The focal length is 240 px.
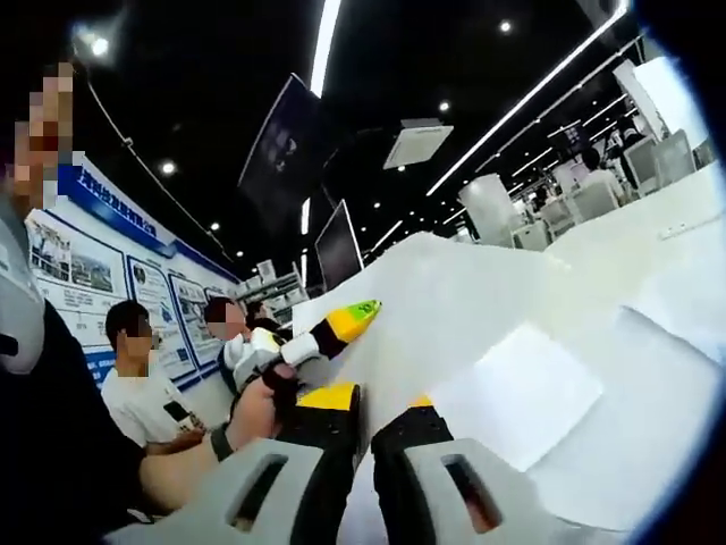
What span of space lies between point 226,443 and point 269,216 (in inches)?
35.69

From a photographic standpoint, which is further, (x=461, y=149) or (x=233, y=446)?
(x=461, y=149)

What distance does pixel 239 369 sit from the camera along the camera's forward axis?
0.224 metres

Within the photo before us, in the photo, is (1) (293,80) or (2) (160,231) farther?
(2) (160,231)

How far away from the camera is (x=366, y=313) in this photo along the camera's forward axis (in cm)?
20.9

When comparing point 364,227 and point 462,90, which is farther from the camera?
point 364,227

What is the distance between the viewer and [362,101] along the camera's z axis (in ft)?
7.384

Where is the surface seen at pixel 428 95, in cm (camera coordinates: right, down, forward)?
(84.7, -236.2, 239.9)

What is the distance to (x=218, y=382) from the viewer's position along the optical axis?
2155 mm

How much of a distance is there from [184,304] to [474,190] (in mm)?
6870

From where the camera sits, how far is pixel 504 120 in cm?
300.7

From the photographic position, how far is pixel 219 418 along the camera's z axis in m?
1.775

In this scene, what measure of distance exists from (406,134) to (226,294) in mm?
3912

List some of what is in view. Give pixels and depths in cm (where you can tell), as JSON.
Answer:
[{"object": "white column", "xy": [490, 208], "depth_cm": 571.5}, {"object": "blue-and-white display board", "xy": [107, 244]}]

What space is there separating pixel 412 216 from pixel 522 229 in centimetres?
288.6

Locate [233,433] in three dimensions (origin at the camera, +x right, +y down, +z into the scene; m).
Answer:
(-0.131, 0.158, 0.174)

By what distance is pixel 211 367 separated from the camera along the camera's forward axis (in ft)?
7.082

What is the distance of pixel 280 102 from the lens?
612 millimetres
